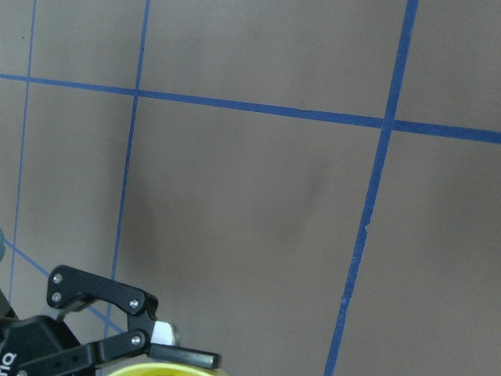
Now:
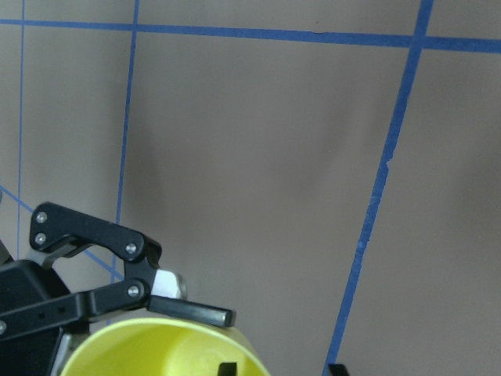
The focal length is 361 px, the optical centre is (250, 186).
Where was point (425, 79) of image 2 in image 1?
[395, 156]
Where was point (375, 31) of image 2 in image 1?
[351, 112]
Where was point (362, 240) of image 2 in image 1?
[345, 297]
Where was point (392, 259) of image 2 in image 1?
[373, 316]
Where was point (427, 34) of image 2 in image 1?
[395, 118]
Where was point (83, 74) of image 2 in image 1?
[85, 131]
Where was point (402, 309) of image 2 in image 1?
[384, 364]
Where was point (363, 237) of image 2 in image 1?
[346, 294]
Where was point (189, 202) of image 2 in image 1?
[185, 256]
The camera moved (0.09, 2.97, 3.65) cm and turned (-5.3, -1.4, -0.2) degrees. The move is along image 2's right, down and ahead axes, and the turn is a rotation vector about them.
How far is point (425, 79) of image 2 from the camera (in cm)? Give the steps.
Same point in image 1: (395, 156)
Lens distortion: small
Without the rotation = (395, 156) rotated by (5.3, 1.4, 0.2) degrees = (407, 122)
Shift in y = 122 - 79 = 43 px
Pixels from centre = 122 - 186 = -64 px
Depth = (focal length * move down - pixels from centre * move ahead) / shift = (361 * 2.97 - (-64) * 3.65) / 43 = (1072.17 - (-233.6)) / 43 = 1305.77 / 43 = 30.4 cm
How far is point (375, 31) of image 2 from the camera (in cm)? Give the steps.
Same point in image 1: (351, 112)
Lens distortion: small
Without the rotation = (351, 112) rotated by (5.3, 1.4, 0.2) degrees = (363, 76)
Shift in y = 76 - 31 = 45 px
Pixels from centre = 76 - 186 = -110 px
Depth = (focal length * move down - pixels from centre * move ahead) / shift = (361 * 2.97 - (-110) * 3.65) / 45 = (1072.17 - (-401.5)) / 45 = 1473.67 / 45 = 32.7 cm
